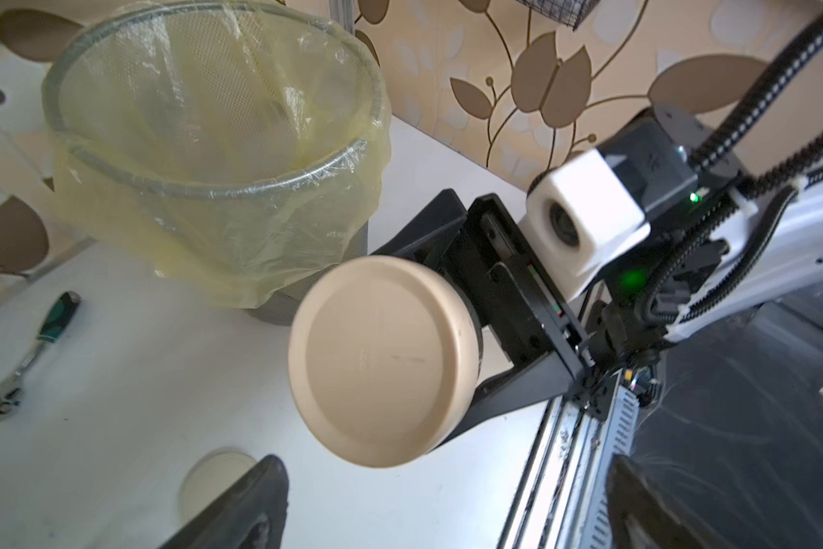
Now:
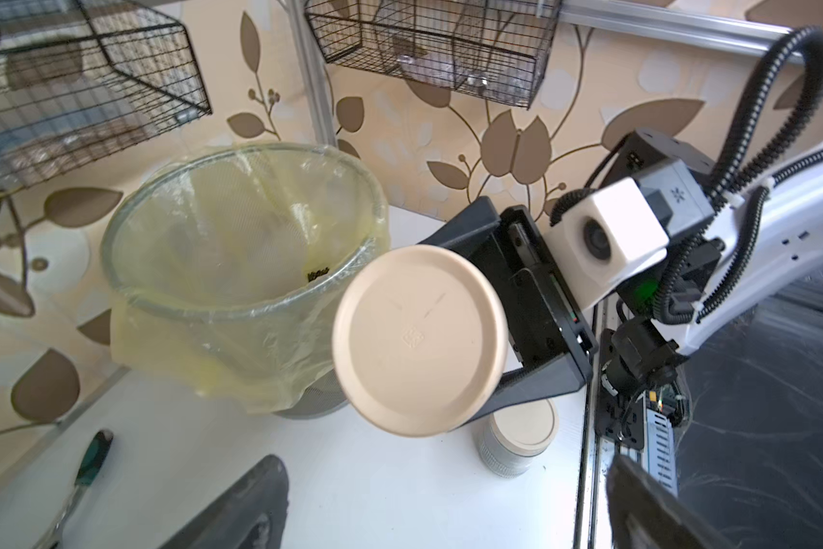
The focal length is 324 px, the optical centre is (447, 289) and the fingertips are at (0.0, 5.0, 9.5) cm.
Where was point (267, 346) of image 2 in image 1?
[228, 237]
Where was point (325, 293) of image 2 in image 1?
[298, 191]
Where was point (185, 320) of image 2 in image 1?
[134, 186]
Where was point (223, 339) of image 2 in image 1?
[178, 218]
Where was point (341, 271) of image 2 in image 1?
[320, 170]
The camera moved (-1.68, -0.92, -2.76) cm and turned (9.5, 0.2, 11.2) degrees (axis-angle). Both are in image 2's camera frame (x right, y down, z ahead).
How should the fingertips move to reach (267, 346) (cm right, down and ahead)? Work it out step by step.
In image 1: (228, 237)
Lens distortion: small
With the camera's turn undone = (228, 237) rotated by (-9.5, -0.2, -11.2) degrees = (226, 334)
Parallax in x = 226 - 267 = -41 px
Pixels from centre = 226 - 447 = -221 px
Depth = (focal length × move right - pixels from centre × move ahead) / parallax = (324 × (-1.68) - (-221) × (-2.76)) / (-41) = (-544.32 - 609.96) / (-41) = -1154.28 / (-41) = 28.2 cm
Right of the camera ≈ -15.6 cm
Down from the camera ≈ 4.7 cm
From the fingertips = (right, down, depth) - fingertips = (-15.6, 4.7, 28.2) - (0.0, 5.0, 9.5) = (-15.6, -0.3, 18.7) cm
Between the fingers? no
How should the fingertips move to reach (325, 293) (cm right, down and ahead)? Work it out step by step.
In image 1: (298, 191)
Lens distortion: small
With the camera's turn undone = (298, 191) rotated by (-9.5, -0.2, -11.2) degrees = (290, 277)
Parallax in x = 290 - 325 = -35 px
Pixels from centre = 290 - 447 = -157 px
Depth = (focal length × move right - pixels from centre × move ahead) / parallax = (324 × (-1.68) - (-157) × (-2.76)) / (-35) = (-544.32 - 433.32) / (-35) = -977.64 / (-35) = 27.9 cm
Right of the camera = (x - centre x) × depth / focal length = (325 - 447) × 27.9 / 324 = -10.5 cm
Down from the camera = (y - centre y) × depth / focal length = (293 - 289) × 27.9 / 324 = 0.3 cm
From the fingertips = (right, down, depth) - fingertips = (-10.5, 0.3, 27.9) - (0.0, 5.0, 9.5) = (-10.5, -4.7, 18.4) cm
Between the fingers? no
